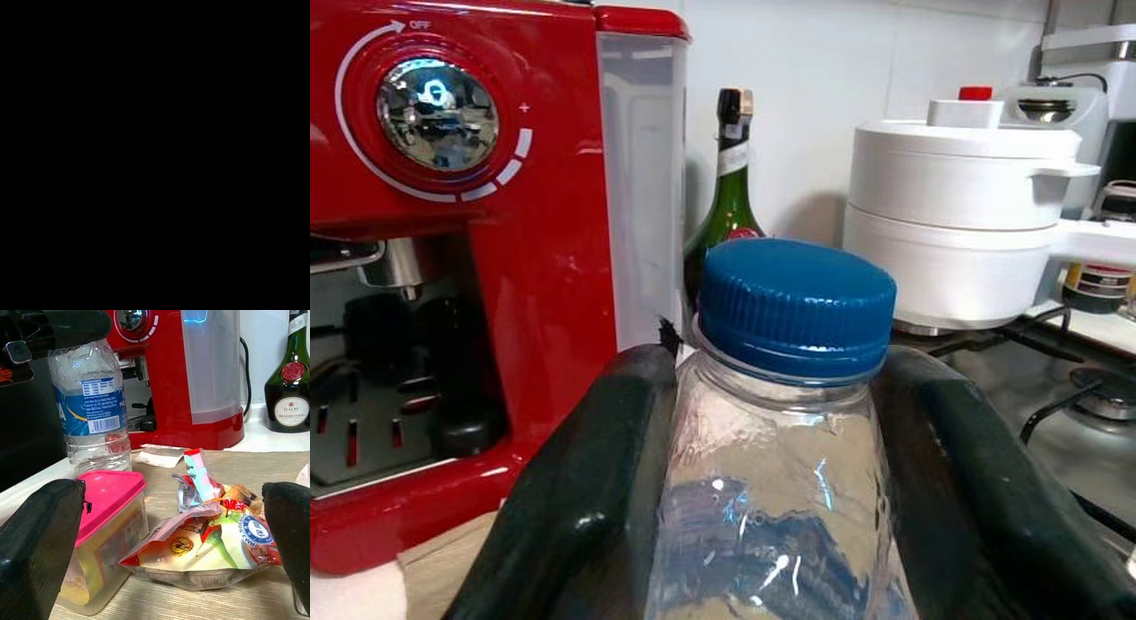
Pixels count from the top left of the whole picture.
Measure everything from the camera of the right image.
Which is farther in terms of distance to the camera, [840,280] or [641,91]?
[641,91]

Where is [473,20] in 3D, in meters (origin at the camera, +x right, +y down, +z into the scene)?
(-0.100, -0.114, 0.206)

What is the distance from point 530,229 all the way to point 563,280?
30 mm

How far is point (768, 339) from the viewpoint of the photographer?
0.07 metres

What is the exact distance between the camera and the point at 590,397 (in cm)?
7.5

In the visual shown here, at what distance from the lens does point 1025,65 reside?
0.75 metres

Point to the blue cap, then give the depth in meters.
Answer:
[795, 310], 0.070 meters

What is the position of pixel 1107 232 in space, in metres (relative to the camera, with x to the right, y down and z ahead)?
(0.316, -0.064, 0.436)

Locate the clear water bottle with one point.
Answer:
(782, 428)

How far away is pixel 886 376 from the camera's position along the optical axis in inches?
3.27

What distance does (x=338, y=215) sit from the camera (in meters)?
0.20

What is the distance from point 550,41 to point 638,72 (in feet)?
0.16

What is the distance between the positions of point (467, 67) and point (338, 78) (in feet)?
0.14

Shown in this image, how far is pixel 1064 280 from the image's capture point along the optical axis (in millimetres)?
606

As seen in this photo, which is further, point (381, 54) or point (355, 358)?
point (355, 358)

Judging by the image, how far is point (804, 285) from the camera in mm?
74

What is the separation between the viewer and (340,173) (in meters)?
0.20

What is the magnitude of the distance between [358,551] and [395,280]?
0.453ft

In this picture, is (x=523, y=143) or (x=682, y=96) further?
(x=682, y=96)
